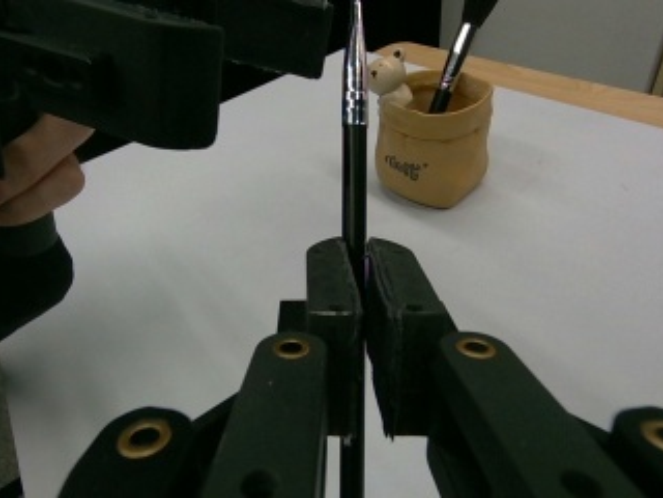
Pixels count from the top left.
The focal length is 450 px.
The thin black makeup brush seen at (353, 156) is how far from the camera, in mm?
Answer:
91 mm
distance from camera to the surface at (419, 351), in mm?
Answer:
73 mm
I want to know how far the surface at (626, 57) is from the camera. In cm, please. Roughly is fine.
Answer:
126 cm
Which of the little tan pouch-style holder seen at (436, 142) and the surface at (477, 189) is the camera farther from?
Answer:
the surface at (477, 189)
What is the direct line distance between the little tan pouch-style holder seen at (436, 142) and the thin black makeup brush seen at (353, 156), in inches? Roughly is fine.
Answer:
9 in
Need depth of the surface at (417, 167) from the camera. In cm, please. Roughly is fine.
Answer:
32 cm
